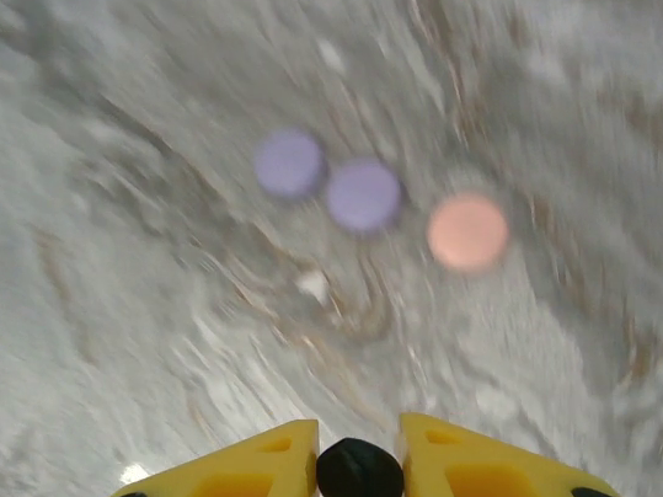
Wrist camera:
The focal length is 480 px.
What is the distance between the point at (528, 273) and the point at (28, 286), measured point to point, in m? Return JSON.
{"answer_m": 0.356}
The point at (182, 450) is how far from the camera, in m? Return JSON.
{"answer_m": 0.304}
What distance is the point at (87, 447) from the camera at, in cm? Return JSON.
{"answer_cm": 31.9}
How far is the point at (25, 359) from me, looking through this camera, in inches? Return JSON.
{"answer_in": 13.7}
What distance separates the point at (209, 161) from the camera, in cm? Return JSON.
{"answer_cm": 36.5}
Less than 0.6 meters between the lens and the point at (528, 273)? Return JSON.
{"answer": true}
